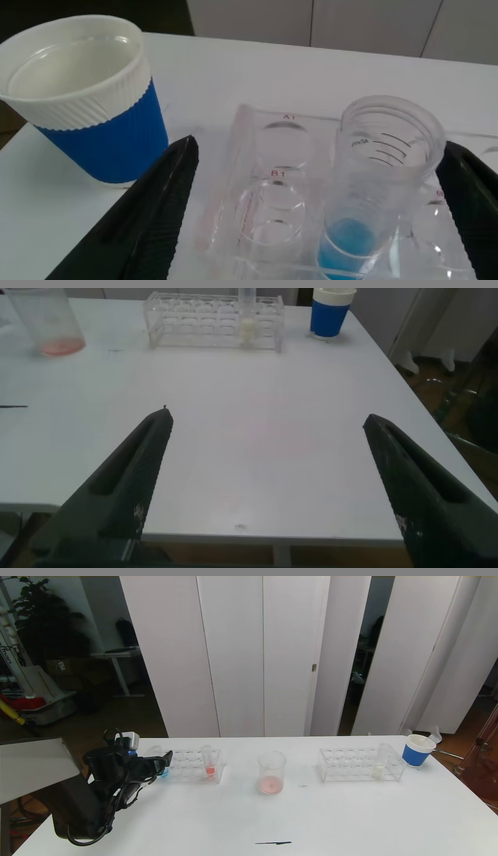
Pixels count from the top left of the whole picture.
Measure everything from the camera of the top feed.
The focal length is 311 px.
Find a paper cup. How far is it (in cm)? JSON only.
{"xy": [81, 93], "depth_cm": 14.7}
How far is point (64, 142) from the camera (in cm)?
17.0
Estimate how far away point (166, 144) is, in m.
0.225
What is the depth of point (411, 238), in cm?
18.8
